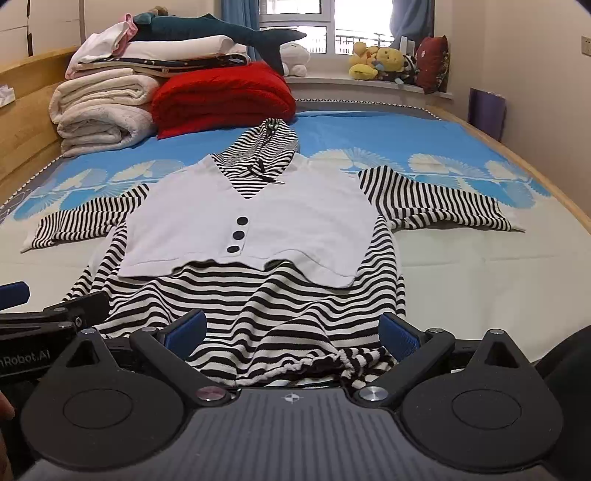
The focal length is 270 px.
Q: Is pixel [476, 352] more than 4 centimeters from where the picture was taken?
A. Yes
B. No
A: A
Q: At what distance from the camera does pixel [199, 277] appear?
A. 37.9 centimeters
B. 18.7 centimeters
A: A
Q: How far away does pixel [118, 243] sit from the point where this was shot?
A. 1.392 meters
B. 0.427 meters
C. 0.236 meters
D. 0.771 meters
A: B
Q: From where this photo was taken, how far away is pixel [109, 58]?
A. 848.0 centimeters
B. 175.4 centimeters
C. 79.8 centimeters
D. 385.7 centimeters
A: C
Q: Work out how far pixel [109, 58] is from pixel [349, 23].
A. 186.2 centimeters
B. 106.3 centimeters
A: A
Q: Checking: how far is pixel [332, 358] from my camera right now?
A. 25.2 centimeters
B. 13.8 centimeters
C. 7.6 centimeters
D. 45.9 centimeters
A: A
